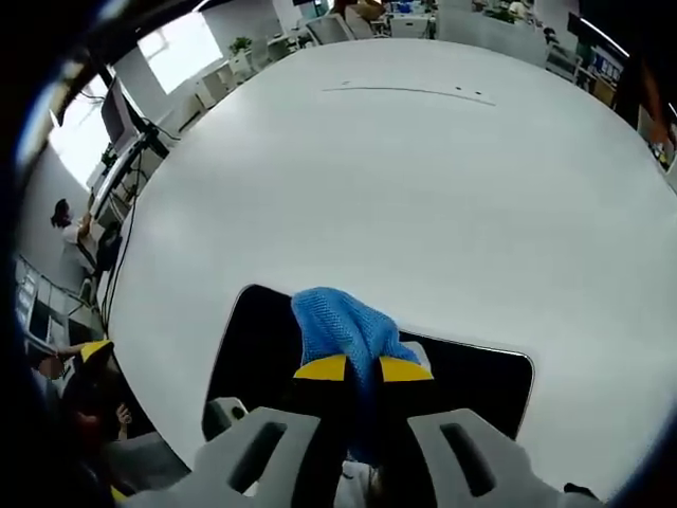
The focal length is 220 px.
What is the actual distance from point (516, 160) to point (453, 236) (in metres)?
0.141

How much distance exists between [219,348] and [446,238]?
202 millimetres

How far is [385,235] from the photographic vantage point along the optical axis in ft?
0.544

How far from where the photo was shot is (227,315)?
0.163 meters

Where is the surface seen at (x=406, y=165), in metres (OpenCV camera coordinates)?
(0.053, -0.088, 0.194)

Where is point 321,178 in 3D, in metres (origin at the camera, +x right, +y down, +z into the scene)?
(-0.028, -0.077, 0.206)

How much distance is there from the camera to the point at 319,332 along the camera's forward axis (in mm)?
106

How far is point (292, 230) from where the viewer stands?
18.5 centimetres

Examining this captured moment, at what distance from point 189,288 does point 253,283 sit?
0.087 meters

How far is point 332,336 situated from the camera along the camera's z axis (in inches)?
4.10

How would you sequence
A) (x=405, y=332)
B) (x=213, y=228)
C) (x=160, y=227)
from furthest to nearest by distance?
(x=160, y=227)
(x=213, y=228)
(x=405, y=332)

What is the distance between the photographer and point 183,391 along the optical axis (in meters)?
0.139

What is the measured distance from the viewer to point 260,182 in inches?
8.81

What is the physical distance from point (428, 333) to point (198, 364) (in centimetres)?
19.3

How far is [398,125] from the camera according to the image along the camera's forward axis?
0.226m

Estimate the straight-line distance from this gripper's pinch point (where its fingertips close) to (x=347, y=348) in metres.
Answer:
0.031

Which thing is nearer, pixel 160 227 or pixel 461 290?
pixel 461 290

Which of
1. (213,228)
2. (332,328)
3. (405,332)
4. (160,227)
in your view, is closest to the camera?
(332,328)

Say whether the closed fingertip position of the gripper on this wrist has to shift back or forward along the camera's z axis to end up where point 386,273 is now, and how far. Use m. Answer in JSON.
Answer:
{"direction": "forward", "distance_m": 0.025}

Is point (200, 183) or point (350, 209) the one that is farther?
point (200, 183)

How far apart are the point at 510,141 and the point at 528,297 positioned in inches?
7.67

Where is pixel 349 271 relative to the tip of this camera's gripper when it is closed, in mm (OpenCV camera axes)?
(-12, -46, 31)

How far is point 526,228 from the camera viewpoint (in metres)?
0.145

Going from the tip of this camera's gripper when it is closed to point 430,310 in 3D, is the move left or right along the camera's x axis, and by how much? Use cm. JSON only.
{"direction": "right", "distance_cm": 4.1}

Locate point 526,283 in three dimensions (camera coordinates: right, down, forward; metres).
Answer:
(0.132, 0.019, 0.128)

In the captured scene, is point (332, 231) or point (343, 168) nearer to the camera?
point (332, 231)

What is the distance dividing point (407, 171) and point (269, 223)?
0.136 metres
